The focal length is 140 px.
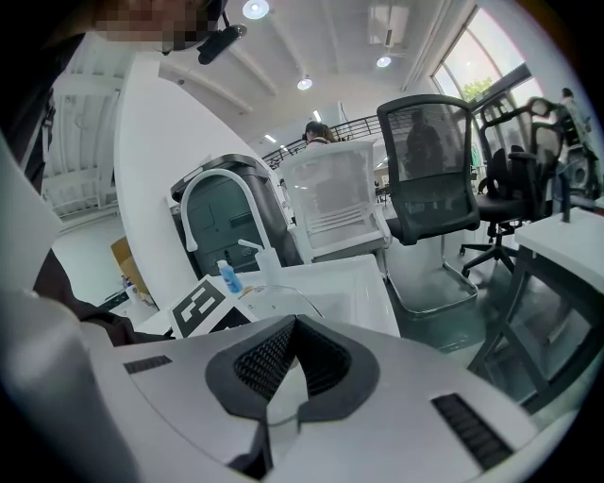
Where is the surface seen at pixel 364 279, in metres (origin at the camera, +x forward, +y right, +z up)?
(0.282, 0.143, -0.073)

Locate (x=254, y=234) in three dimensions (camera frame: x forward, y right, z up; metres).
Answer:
(0.684, -0.213, 0.054)

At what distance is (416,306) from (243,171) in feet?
3.955

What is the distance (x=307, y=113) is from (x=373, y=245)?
6.200 meters

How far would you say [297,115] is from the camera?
14.181ft

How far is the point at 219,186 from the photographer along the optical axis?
62.7cm

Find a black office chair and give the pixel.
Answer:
(434, 179)

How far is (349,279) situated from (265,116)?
643.4 centimetres

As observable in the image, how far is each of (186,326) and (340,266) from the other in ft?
1.124

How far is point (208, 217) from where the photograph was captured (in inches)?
26.21

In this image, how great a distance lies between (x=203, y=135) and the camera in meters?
1.679

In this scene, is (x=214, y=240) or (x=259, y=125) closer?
(x=214, y=240)

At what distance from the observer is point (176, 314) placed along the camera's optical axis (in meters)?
0.105

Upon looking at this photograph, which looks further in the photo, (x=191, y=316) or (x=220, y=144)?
(x=220, y=144)

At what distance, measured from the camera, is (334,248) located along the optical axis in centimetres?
68.2

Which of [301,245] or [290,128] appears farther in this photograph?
[290,128]

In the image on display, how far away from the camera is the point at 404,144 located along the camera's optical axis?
429 millimetres

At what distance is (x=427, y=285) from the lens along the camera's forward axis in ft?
2.407
